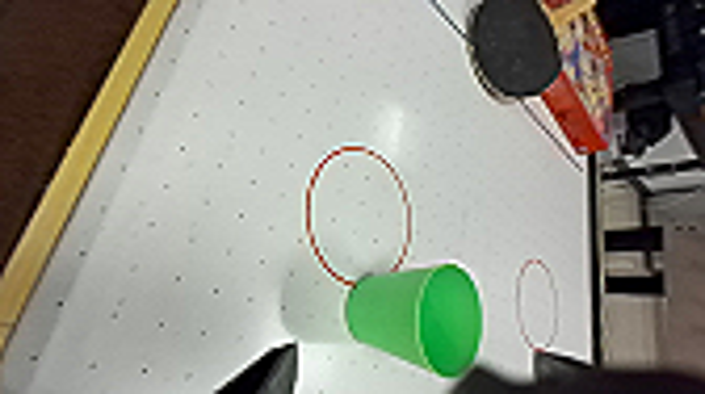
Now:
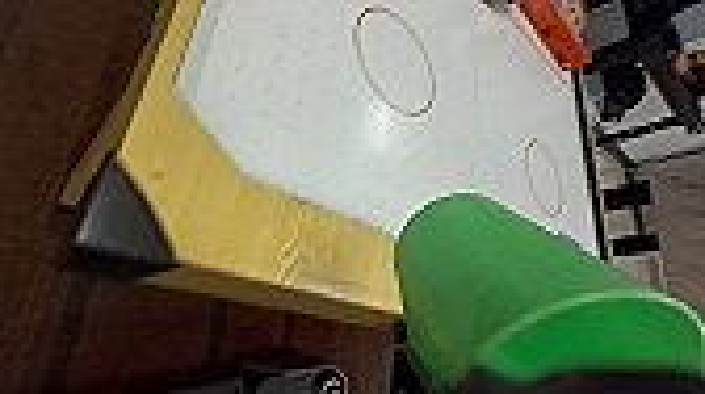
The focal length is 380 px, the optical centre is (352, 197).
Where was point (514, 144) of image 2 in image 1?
[506, 273]
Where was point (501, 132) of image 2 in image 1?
[492, 262]
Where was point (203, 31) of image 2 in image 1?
[60, 275]
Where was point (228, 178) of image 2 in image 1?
out of view
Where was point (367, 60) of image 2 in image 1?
[319, 229]
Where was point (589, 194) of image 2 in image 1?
[591, 303]
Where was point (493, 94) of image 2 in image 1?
[487, 215]
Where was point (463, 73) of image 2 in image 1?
[452, 200]
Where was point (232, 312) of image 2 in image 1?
hidden
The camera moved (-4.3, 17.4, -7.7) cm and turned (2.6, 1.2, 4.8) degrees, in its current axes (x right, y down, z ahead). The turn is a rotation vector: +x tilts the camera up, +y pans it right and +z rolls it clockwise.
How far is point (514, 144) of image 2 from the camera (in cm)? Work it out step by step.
Match in image 1: (506, 273)
Lens distortion: small
Without the rotation = (506, 273) rotated by (-2.6, -1.2, -4.8) degrees = (505, 277)
Disparity in y = 277 - 144 = 133 px
Pixels from centre = 277 - 197 = 80 px
Depth = (focal length * move down - pixels from centre * move ahead) / disparity = (380 * 17.4 - 80 * (-7.7)) / 133 = (6612 - (-616)) / 133 = 7228 / 133 = 54.3 cm
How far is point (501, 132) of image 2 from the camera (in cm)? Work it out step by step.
Match in image 1: (492, 262)
Lens distortion: small
Without the rotation = (492, 262) rotated by (-2.6, -1.2, -4.8) degrees = (490, 268)
Disparity in y = 268 - 132 = 136 px
Pixels from centre = 268 - 197 = 71 px
Depth = (focal length * move down - pixels from centre * move ahead) / disparity = (380 * 17.4 - 71 * (-7.7)) / 136 = (6612 - (-546.7)) / 136 = 7158.7 / 136 = 52.6 cm
